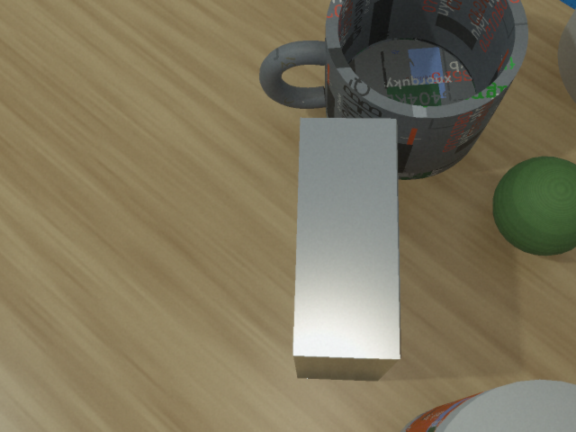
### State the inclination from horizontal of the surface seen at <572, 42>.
About 90 degrees.

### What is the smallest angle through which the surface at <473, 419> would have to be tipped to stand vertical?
About 33 degrees.

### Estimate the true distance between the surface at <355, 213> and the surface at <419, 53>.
About 13.5cm.

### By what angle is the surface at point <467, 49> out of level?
About 88 degrees.

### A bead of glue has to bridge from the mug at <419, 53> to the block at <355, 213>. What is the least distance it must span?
About 0.8cm.

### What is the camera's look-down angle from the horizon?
About 72 degrees.

